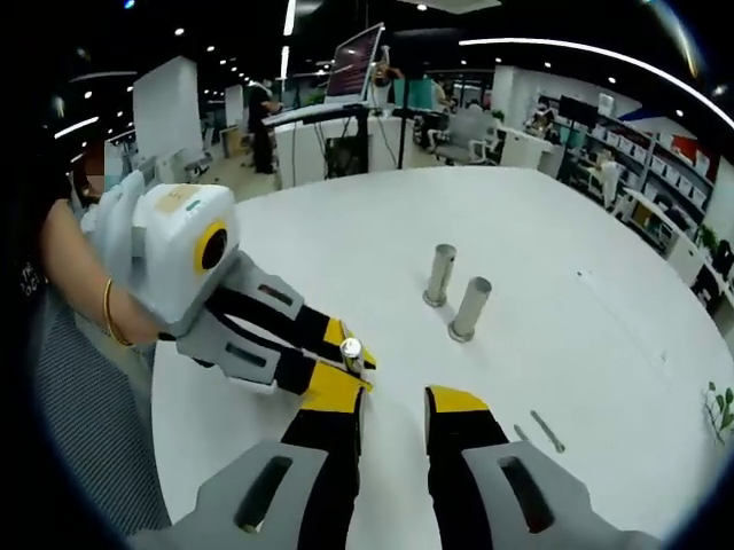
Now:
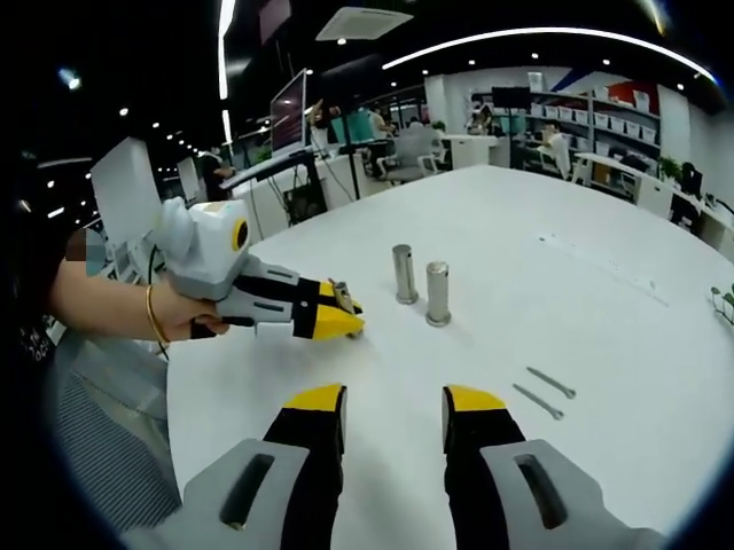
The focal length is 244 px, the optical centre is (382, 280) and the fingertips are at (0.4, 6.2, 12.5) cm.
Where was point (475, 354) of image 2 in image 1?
[487, 382]
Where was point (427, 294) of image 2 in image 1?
[459, 307]
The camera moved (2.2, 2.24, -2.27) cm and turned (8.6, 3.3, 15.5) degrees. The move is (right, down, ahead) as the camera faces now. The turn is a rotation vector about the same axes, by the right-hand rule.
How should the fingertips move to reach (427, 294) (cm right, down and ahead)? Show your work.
Same point in image 1: (459, 307)
Lens distortion: too large to triangulate
Depth by eye ~ 22.7 cm
Right of the camera = (x - centre x) * depth / focal length = (427 - 382) * 22.7 / 244 = 4.2 cm
Down from the camera = (y - centre y) * depth / focal length = (294 - 280) * 22.7 / 244 = 1.3 cm
Offset = (right, down, depth) - fingertips = (4.2, 1.3, 22.7) - (0.4, 6.2, 12.5) = (3.8, -4.9, 10.2) cm
Between the fingers? no
